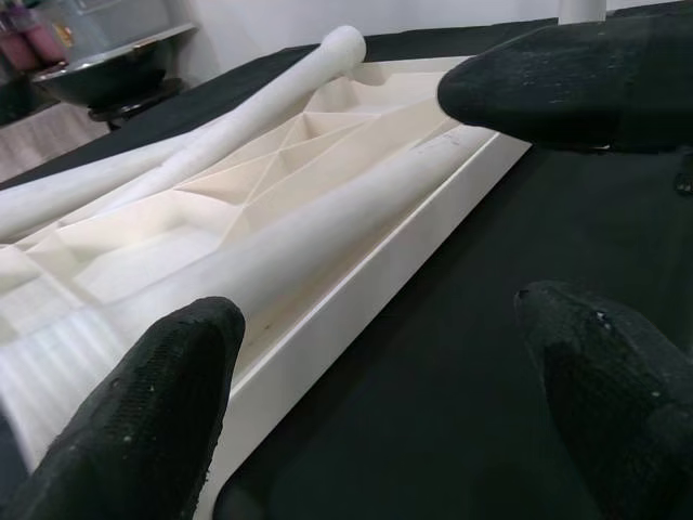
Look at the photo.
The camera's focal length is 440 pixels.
The distance between the lens and the point at <278, 342> is 16.1 cm.
The distance between the lens and the point at <658, 104> is 8.9 cm.
The distance between the lens and the point at <251, 492> is 16.3 cm.
The distance between the lens and the point at <292, 450> is 17.2 cm.
The distance between the lens and the point at <417, 361> is 19.3 cm.
The distance between the lens and the point at <471, 116> is 10.9 cm.
